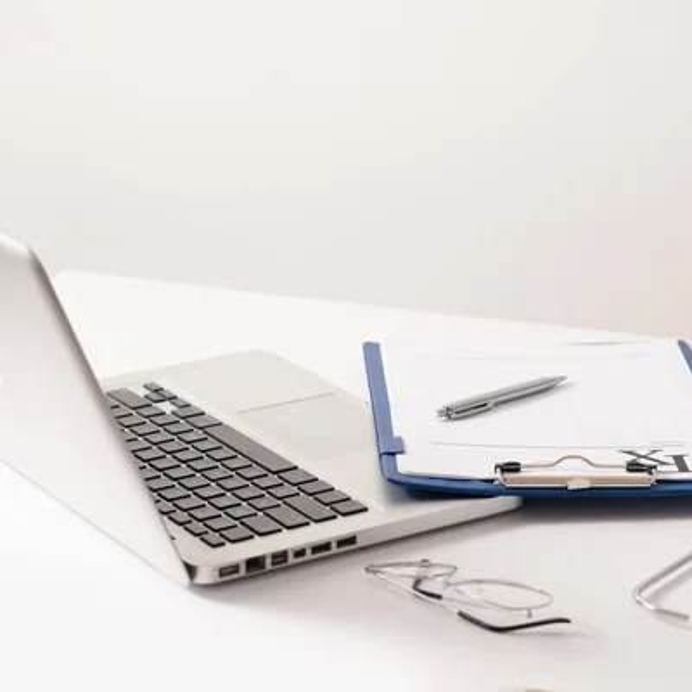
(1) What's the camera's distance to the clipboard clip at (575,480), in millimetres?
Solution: about 1274 millimetres
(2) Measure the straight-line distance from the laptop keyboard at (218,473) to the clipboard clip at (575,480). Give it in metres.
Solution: about 0.211 metres
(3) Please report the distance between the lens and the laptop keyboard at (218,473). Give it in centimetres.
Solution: about 129.9 centimetres
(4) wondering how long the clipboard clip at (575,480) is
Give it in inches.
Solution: about 3.7 inches
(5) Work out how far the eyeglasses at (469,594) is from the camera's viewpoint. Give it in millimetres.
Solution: about 1177 millimetres
